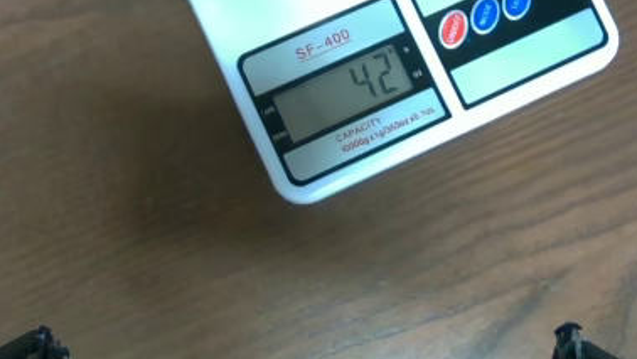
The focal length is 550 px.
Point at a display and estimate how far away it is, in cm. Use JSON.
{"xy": [366, 83], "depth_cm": 21.2}
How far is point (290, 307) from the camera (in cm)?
21.3
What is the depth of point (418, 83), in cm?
21.3
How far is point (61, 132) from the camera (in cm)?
22.6
